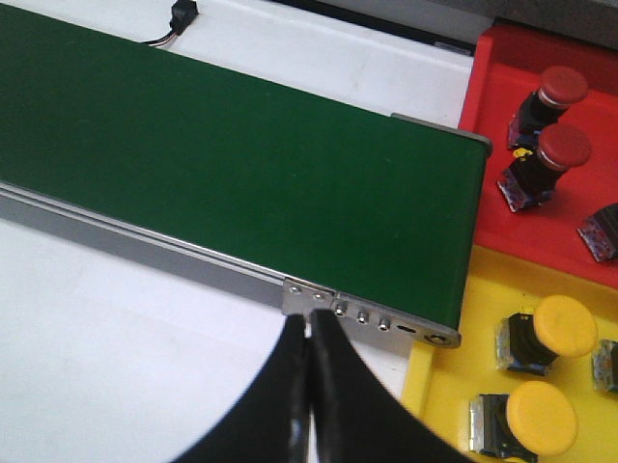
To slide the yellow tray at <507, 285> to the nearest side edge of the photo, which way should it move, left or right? Right
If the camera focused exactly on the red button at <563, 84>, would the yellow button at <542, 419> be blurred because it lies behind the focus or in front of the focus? In front of the focus
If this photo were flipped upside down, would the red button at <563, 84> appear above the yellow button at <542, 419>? No
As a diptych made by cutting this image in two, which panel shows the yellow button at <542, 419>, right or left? Right
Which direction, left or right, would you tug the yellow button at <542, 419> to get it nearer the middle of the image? Left
